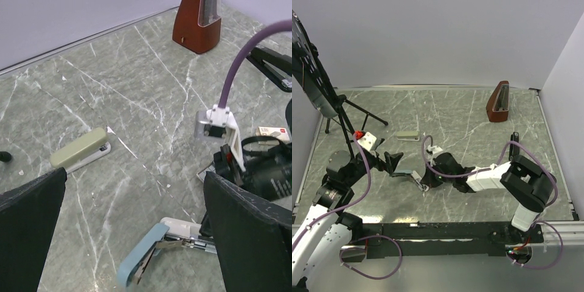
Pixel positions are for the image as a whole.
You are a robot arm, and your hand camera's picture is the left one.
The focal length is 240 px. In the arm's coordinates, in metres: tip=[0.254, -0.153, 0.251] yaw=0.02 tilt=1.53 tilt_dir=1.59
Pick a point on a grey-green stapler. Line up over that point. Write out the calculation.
Grey-green stapler: at (80, 149)
Going straight down, the gripper lands at: (136, 248)
Offset right in the picture: about -0.098 m
Offset up in the picture: about 0.158 m
Picture right, in the arm's axes = (cos(yaw), sin(yaw)) = (cos(0.02), sin(0.02)) = (1.000, 0.020)
Picture up, in the arm's axes = (-sin(yaw), cos(yaw)) = (-0.020, 1.000)
Move = offset right * picture right + offset up * picture up = -0.098 * (1.000, 0.020) + 0.158 * (-0.020, 1.000) = (-0.101, 0.156) m
New position = tip + move = (0.254, -0.153) + (-0.101, 0.156) = (0.153, 0.003) m
Distance to move = sqrt((-0.101)^2 + 0.156^2) = 0.186 m
Lined up before moving (within 0.02 m)? 0.186 >= 0.02, so no
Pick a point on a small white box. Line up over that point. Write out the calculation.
Small white box: at (270, 131)
Going straight down, the gripper lands at: (136, 248)
Offset right in the picture: about 0.251 m
Offset up in the picture: about 0.227 m
Picture right, in the arm's axes = (cos(yaw), sin(yaw)) = (cos(0.02), sin(0.02)) = (1.000, 0.020)
Picture up, in the arm's axes = (-sin(yaw), cos(yaw)) = (-0.020, 1.000)
Move = offset right * picture right + offset up * picture up = 0.251 * (1.000, 0.020) + 0.227 * (-0.020, 1.000) = (0.246, 0.232) m
New position = tip + move = (0.254, -0.153) + (0.246, 0.232) = (0.500, 0.079) m
Distance to move = sqrt(0.246^2 + 0.232^2) = 0.338 m
Lined up before moving (within 0.02 m)? 0.338 >= 0.02, so no
